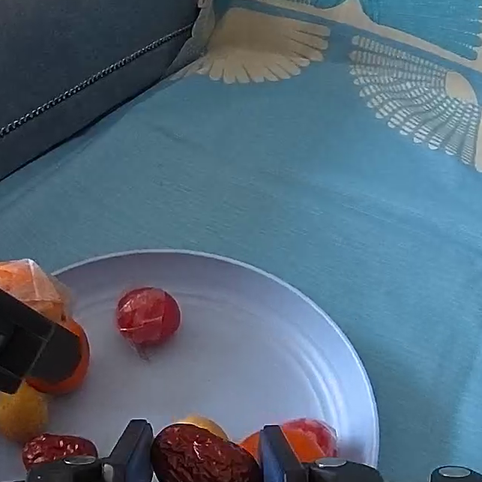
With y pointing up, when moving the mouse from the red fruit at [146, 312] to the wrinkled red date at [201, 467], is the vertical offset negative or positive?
negative
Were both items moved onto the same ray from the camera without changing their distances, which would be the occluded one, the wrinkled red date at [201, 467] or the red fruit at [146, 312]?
the red fruit
